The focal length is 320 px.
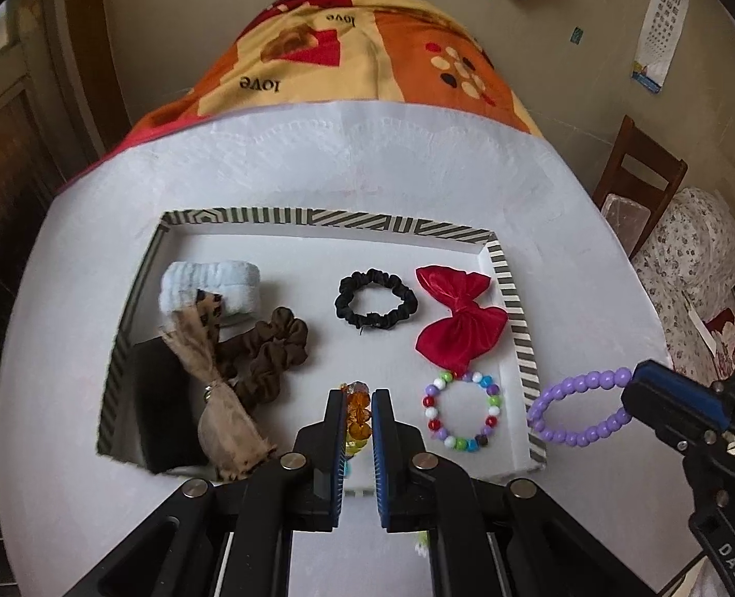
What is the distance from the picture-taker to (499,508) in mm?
61

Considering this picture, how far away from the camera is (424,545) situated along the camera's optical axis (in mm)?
176

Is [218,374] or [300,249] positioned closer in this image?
[218,374]

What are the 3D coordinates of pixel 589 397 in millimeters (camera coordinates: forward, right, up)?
(258, 230, -98)

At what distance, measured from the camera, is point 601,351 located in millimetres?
291

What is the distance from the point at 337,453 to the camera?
0.084m

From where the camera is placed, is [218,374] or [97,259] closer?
[218,374]

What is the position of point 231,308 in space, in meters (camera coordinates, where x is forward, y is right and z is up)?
(0.222, -0.101, -0.007)

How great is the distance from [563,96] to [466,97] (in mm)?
498

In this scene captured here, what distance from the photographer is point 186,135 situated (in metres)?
0.294

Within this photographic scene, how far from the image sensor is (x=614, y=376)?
0.111 metres

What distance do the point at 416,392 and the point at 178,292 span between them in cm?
19.9

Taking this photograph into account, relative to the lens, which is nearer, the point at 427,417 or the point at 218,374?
the point at 218,374

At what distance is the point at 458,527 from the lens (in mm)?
53

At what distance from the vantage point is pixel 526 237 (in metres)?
0.358

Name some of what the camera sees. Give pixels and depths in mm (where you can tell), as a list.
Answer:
- red bow [460,314]: 260 mm
- brown scrunchie [272,353]: 218 mm
- pale blue band [210,286]
- multicoloured bead bracelet [460,411]
- orange patterned blanket [371,58]: 357 mm
- black scrunchie [375,299]: 277 mm

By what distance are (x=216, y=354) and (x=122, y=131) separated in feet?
2.267

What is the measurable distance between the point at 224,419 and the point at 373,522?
0.125 metres
